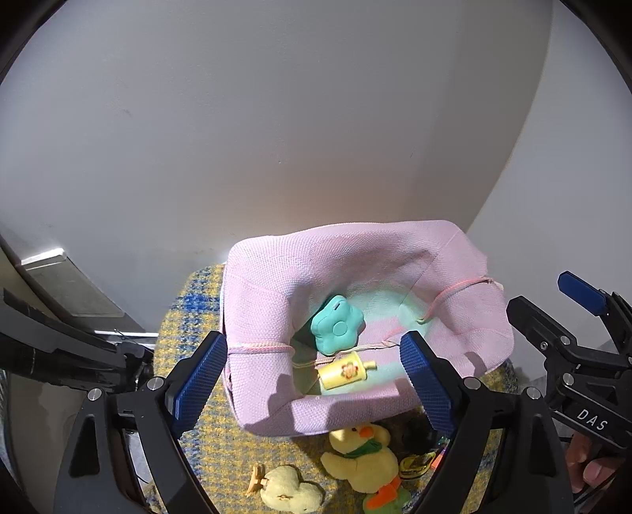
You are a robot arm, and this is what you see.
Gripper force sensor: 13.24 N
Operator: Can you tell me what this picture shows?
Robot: A pink fabric basket holding a teal item and a small yellow item sits on a yellow and blue woven cloth, with plush toys in front of it and black gripper jaws with blue pads reaching in.
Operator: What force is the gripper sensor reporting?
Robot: The gripper force sensor reads 13.24 N.
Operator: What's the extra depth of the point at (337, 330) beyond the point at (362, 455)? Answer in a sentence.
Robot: The gap is 9.0 cm.
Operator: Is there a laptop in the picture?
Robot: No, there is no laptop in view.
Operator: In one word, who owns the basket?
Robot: Unknown
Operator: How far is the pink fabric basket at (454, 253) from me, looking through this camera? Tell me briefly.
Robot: Looks like 24.3 cm.
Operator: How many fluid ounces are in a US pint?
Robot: 16 fluid ounces
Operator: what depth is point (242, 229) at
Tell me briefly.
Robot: About 37.3 cm.
